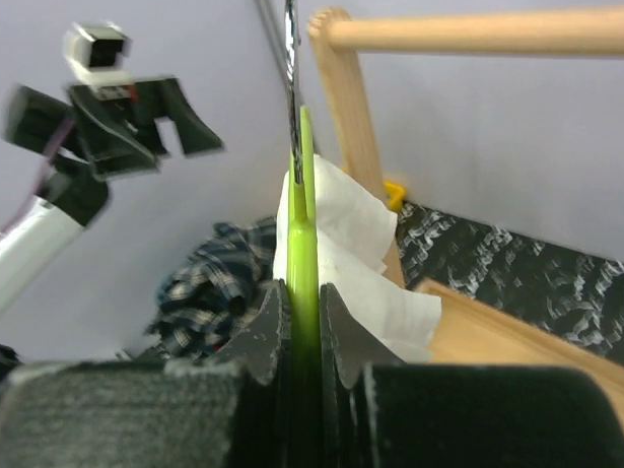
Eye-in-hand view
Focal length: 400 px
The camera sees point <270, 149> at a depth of 1.080m.
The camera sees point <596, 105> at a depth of 0.599m.
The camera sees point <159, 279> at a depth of 0.970m.
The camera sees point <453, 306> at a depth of 0.751m.
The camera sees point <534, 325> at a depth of 0.702m.
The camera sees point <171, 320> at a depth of 0.745m.
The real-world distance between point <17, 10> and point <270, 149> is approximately 0.584m.
